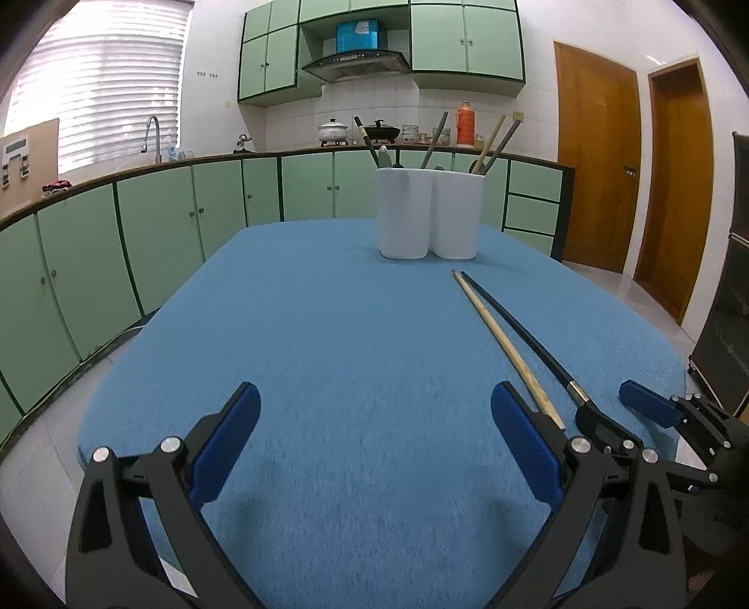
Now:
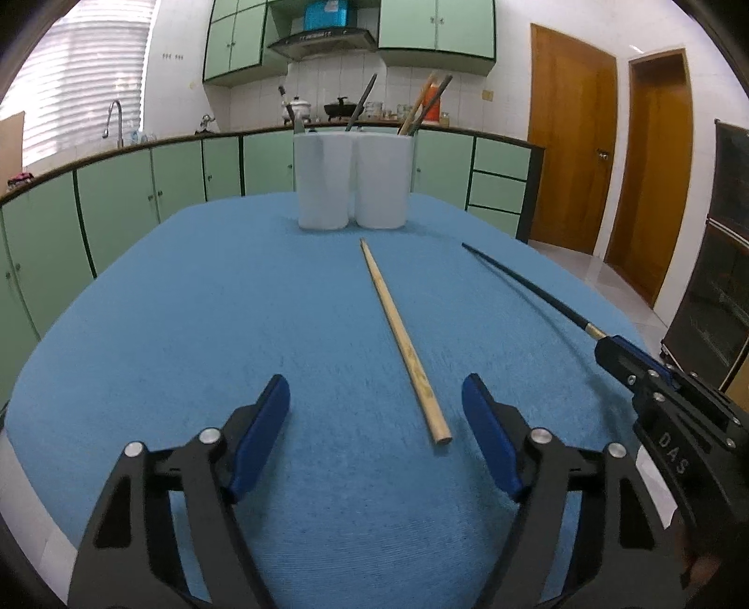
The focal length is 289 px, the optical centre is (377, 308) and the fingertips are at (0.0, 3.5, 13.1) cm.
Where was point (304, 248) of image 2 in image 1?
[387, 276]
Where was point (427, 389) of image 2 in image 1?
[546, 395]
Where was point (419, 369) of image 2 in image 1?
[535, 382]
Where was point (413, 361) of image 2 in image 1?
[530, 376]
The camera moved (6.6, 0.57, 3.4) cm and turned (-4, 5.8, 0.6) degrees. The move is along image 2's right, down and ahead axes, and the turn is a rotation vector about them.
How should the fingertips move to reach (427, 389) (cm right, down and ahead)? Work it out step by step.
In image 1: (546, 395)
Lens distortion: too large to triangulate
Depth by eye ≈ 13.2 cm
Right of the camera ≈ 2.4 cm
Down from the camera ≈ 3.8 cm
Offset = (right, down, depth) - fingertips = (2.4, 3.8, 13.2) - (0.0, 3.5, 13.1) = (2.4, 0.3, 0.1) cm
Between the fingers? maybe
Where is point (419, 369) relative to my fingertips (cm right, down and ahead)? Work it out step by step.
In image 1: (535, 382)
Lens distortion: too large to triangulate
Depth by eye ≈ 14.3 cm
Right of the camera = (x - centre x) · depth / focal length = (419 - 377) · 14.3 / 289 = 2.1 cm
Down from the camera = (y - centre y) · depth / focal length = (369 - 308) · 14.3 / 289 = 3.0 cm
Offset = (right, down, depth) - fingertips = (2.1, 3.0, 14.3) - (0.0, 3.5, 13.1) = (2.1, -0.5, 1.2) cm
Between the fingers? maybe
